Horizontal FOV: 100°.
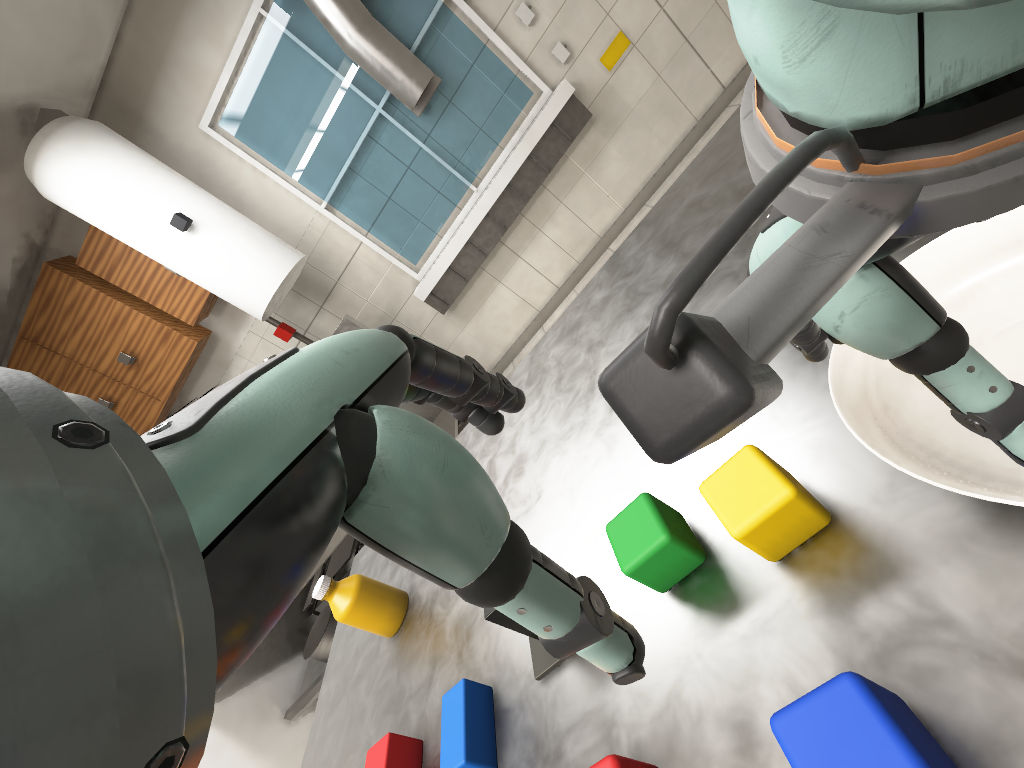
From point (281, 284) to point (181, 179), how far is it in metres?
0.770

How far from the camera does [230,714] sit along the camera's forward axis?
7.613 feet

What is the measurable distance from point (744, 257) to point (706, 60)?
10.410 ft

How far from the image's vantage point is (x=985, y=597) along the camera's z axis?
0.272 meters

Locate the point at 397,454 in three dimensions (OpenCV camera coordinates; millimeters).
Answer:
(-20, 12, 75)

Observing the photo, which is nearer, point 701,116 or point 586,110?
point 586,110

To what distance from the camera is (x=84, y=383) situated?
10.491 ft

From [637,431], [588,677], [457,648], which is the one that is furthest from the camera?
[457,648]

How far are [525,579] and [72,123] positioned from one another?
11.314 ft

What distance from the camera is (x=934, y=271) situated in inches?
14.25

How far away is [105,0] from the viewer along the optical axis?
233.7 centimetres

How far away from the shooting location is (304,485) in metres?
0.062

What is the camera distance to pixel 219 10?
252.6 cm

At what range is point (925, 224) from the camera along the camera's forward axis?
85 mm

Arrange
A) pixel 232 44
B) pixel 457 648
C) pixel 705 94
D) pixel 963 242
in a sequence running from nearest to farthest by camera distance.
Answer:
pixel 963 242 < pixel 457 648 < pixel 232 44 < pixel 705 94

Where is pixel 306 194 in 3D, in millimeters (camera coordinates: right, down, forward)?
(-1427, -1316, 3015)

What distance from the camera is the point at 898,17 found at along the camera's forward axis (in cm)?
6.4

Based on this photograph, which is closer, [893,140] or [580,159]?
[893,140]

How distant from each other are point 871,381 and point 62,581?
47.6cm

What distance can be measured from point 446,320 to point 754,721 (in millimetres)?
3402

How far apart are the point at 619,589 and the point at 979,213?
19.50 inches

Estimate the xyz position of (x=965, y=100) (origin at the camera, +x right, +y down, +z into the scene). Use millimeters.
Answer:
(94, -59, 90)

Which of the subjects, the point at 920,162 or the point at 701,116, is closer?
the point at 920,162
